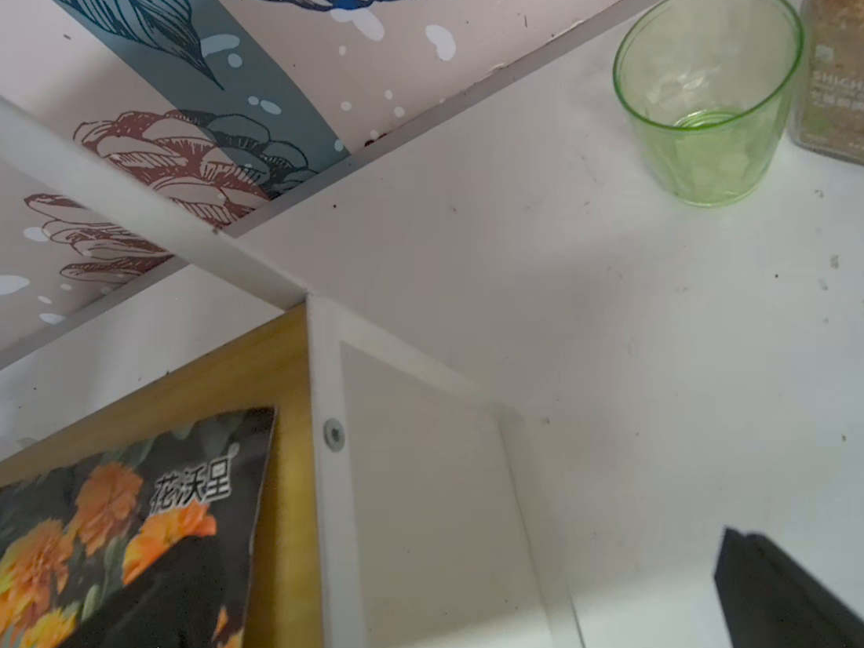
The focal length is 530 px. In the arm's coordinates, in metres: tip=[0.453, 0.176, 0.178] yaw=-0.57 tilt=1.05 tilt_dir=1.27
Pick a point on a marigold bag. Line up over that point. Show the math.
Marigold bag: at (103, 529)
Going straight down, the gripper lands at: (629, 579)
Offset right in the picture ≈ -0.098 m
Offset up in the picture ≈ 0.007 m
Picture right, in the arm's axes = (cos(yaw), sin(yaw)) = (cos(-0.57), sin(-0.57)) = (0.842, -0.540)
Picture up, in the arm's axes = (-sin(yaw), cos(yaw)) = (0.540, 0.842)
Move = offset right · picture right + offset up · picture up = -0.098 · (0.842, -0.540) + 0.007 · (0.540, 0.842) = (-0.079, 0.059) m
Goal = tip + move = (0.453, 0.176) + (-0.079, 0.059) = (0.374, 0.235) m
Length of the move = √((-0.079)² + 0.059²) = 0.099 m
Lined up already (within 0.02 m)? 0.099 ≥ 0.02, so no
